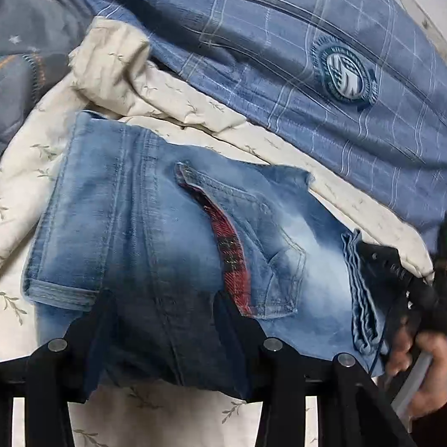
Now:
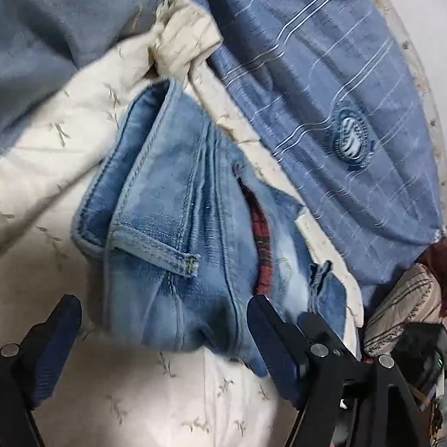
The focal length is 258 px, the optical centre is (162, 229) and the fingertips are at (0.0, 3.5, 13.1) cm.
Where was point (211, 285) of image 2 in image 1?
[137, 315]
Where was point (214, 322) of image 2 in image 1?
[148, 353]
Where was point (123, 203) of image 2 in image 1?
[43, 259]
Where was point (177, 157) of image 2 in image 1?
[92, 194]
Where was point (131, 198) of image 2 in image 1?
[49, 253]
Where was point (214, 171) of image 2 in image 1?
[138, 190]
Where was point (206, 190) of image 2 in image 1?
[128, 214]
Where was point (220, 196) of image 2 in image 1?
[145, 215]
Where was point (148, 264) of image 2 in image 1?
[60, 310]
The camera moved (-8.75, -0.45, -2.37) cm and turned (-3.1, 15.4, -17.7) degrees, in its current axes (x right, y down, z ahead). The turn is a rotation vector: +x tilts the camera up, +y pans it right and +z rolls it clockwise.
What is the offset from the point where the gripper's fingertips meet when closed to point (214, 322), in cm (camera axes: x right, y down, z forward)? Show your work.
Match in image 1: (148, 353)
Lens distortion: large, but it mostly cancels out here
Corrected for the turn = (148, 353) rotated by (3.1, -15.4, 17.7) degrees = (40, 323)
Disparity in x = 40 − 214 = -174 px
Pixels from centre = 40 − 162 = -122 px
Depth = (focal length × move right − pixels from centre × move ahead) / disparity = (258 × (-8.75) − (-122) × (-2.37)) / (-174) = (-2257.5 − 289.14) / (-174) = -2546.64 / (-174) = 14.6 cm
Right of the camera ≈ 3.1 cm
Down from the camera ≈ 5.6 cm
Offset = (right, down, depth) − fingertips = (3.1, 5.6, 14.6) − (0.0, 3.5, 13.1) = (3.1, 2.1, 1.5) cm
Is that point where the fingertips would close? no
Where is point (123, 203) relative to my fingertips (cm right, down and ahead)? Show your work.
Match in image 1: (43, 259)
Lens distortion: too large to triangulate
Depth by eye ≈ 12.6 cm
Right of the camera = (x − centre x) × depth / focal length = (123 − 162) × 12.6 / 258 = -1.9 cm
Down from the camera = (y − centre y) × depth / focal length = (203 − 229) × 12.6 / 258 = -1.3 cm
Offset = (right, down, depth) − fingertips = (-1.9, -1.3, 12.6) − (0.0, 3.5, 13.1) = (-1.9, -4.8, -0.5) cm
Is that point where the fingertips would close? no
